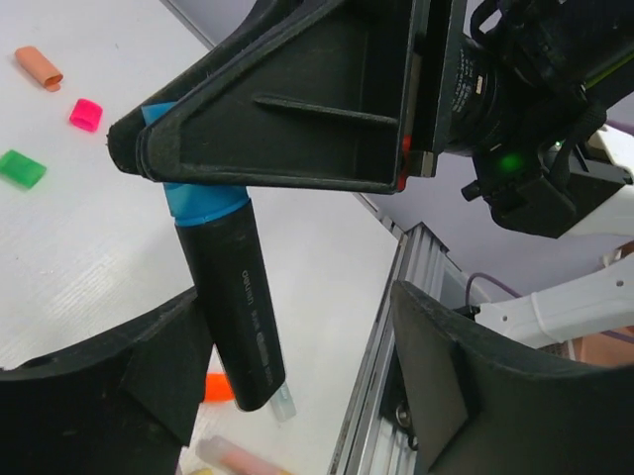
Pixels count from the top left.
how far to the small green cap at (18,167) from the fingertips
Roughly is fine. 345 millimetres
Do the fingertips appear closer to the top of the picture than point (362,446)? yes
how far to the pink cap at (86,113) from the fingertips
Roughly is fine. 393 millimetres
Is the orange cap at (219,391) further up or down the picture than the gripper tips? down
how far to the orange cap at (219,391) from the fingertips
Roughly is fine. 276 millimetres
